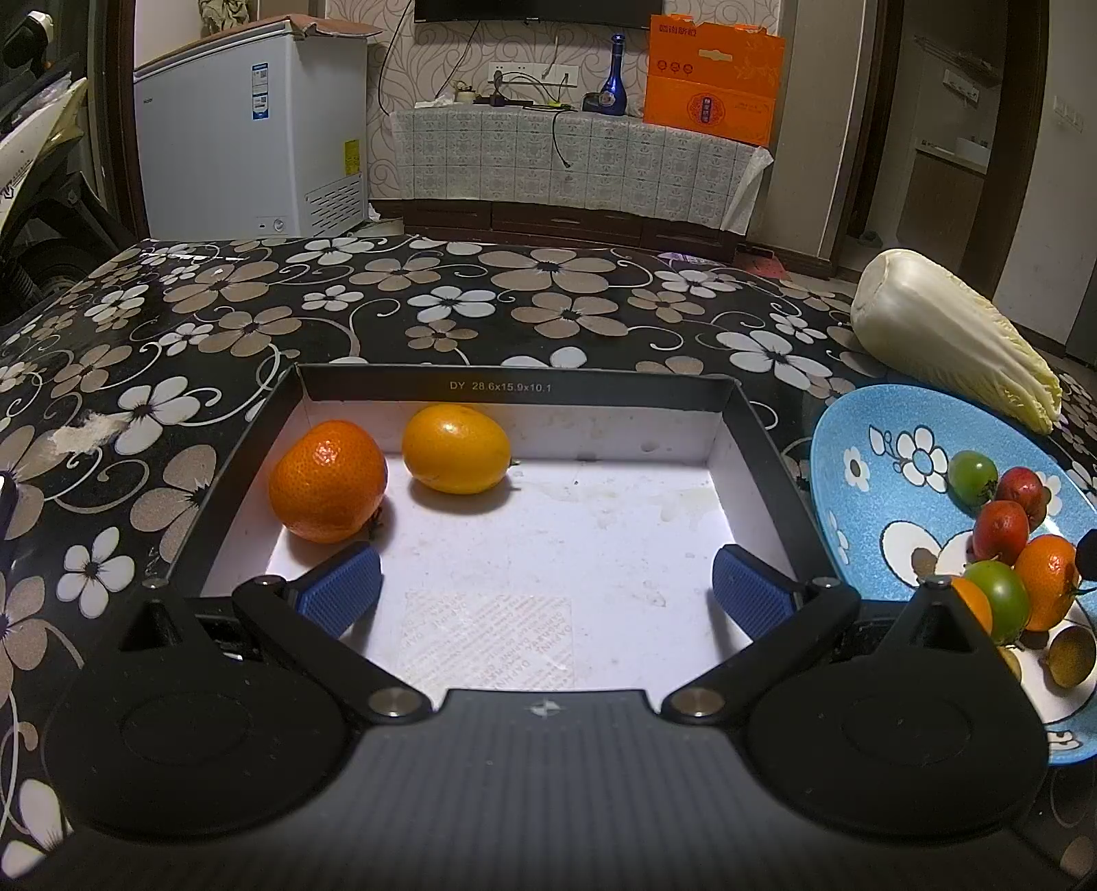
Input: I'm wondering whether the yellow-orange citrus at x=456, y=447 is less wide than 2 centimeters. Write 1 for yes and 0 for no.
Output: 0
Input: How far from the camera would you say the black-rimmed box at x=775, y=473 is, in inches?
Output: Roughly 6.1 inches
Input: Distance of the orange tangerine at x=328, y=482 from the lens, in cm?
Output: Roughly 14.3 centimeters
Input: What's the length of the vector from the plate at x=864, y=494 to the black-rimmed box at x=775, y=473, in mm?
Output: Roughly 75 millimeters
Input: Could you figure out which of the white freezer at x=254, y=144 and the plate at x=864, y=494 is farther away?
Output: The white freezer
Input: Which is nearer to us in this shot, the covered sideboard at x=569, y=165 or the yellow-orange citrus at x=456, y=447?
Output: The yellow-orange citrus
